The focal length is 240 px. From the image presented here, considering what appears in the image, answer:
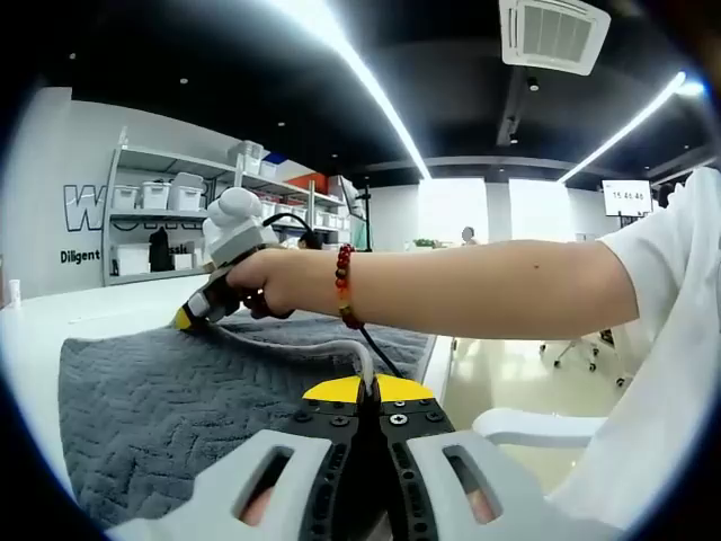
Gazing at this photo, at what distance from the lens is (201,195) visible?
7.984 feet

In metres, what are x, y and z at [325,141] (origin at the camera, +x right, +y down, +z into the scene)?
(-0.651, -2.149, 3.540)

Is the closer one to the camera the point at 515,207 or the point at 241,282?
the point at 241,282

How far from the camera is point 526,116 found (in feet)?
7.61

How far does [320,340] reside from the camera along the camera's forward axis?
0.28 metres

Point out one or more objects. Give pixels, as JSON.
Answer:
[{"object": "white round table", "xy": [68, 321]}, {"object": "red bead bracelet", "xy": [343, 282]}, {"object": "dark grey quilted towel", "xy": [169, 395]}]

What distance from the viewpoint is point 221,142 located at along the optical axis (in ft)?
8.29

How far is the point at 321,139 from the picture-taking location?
3.44 metres

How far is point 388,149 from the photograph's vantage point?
13.141 ft

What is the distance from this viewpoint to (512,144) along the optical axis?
3.33m

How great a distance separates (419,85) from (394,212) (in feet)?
11.19

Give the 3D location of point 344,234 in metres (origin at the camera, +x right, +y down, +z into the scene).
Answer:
(-0.388, -0.687, 4.631)

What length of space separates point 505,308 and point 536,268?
1.46 inches

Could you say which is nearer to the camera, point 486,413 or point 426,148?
point 486,413

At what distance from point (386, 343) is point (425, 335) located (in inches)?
2.27

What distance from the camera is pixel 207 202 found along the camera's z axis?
8.228ft

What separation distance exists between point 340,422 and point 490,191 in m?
5.73

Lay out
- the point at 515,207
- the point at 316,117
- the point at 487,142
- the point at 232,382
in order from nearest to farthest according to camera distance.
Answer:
the point at 232,382, the point at 316,117, the point at 487,142, the point at 515,207
